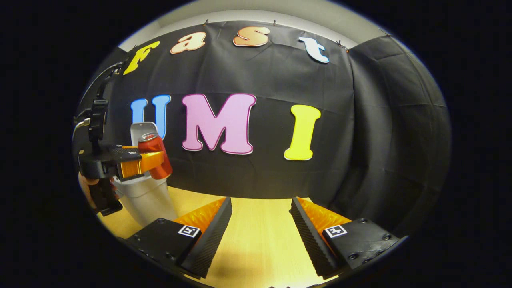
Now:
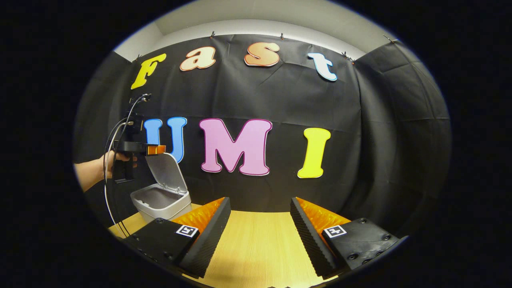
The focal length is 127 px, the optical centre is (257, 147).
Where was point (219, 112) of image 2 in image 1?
[203, 88]
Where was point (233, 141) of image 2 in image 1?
[215, 115]
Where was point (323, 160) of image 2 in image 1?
[312, 141]
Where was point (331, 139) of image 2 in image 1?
[321, 119]
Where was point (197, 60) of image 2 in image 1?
[187, 43]
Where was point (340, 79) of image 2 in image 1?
[332, 63]
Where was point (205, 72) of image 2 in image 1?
[194, 53]
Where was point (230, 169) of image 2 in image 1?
[211, 147]
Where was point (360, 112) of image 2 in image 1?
[353, 95]
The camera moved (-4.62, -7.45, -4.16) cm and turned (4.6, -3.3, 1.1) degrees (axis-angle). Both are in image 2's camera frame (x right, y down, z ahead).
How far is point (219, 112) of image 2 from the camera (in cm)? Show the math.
Same point in image 1: (203, 88)
Lens distortion: too large to triangulate
Estimated depth ≈ 57.4 cm
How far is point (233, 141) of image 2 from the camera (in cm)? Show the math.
Same point in image 1: (215, 115)
Lens distortion: too large to triangulate
Estimated depth ≈ 58.3 cm
